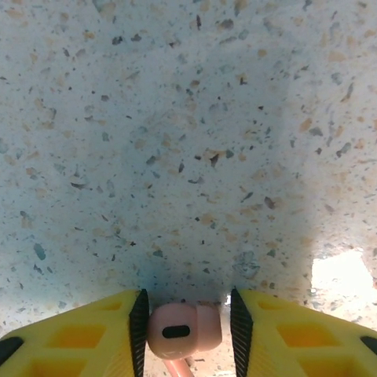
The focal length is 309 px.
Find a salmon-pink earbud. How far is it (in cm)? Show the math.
Location: (183, 330)
Edges: (147, 339), (220, 339)
Apparent size = 220 − 147 = 73 px
True size ≈ 2.0 cm
Depth = focal length × true size ÷ apparent size = 309 × 2.0 ÷ 73 = 8.5 cm
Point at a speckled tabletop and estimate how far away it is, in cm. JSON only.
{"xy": [168, 118], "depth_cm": 7.9}
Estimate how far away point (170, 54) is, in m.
0.075
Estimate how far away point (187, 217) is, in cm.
8.7
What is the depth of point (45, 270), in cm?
9.8
